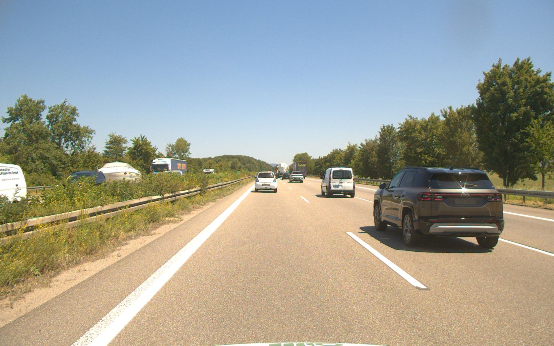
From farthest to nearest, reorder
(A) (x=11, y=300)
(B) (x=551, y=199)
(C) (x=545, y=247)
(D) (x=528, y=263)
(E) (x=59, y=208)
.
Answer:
(B) (x=551, y=199)
(C) (x=545, y=247)
(E) (x=59, y=208)
(D) (x=528, y=263)
(A) (x=11, y=300)

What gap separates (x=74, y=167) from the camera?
207 feet

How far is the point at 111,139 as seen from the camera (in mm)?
79745

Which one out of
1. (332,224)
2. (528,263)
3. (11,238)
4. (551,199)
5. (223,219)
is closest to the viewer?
(11,238)

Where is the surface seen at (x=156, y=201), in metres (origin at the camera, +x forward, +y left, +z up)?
(15.04, 4.04, -0.95)

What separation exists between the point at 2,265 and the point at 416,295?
16.7ft

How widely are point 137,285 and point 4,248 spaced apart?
1.75 m

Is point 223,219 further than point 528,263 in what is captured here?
Yes

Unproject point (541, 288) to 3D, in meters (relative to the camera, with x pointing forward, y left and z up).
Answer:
(6.24, -3.48, -1.52)

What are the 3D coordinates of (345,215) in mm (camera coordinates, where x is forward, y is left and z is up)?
(16756, -2316, -1559)

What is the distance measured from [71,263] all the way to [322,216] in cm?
996

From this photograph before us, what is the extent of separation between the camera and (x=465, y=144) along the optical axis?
147 ft

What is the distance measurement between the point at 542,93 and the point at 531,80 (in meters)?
1.23

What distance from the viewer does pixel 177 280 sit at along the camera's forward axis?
655cm

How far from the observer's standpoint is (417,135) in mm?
54242

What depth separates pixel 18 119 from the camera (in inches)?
2106

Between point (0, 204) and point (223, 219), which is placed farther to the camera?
point (223, 219)

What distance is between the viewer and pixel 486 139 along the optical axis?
36911 mm

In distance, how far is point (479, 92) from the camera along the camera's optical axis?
37.4 m

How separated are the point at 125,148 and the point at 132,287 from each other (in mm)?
77199

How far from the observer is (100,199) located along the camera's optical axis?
10.4m

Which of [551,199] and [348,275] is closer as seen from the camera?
[348,275]

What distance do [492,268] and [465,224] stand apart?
2.64 ft
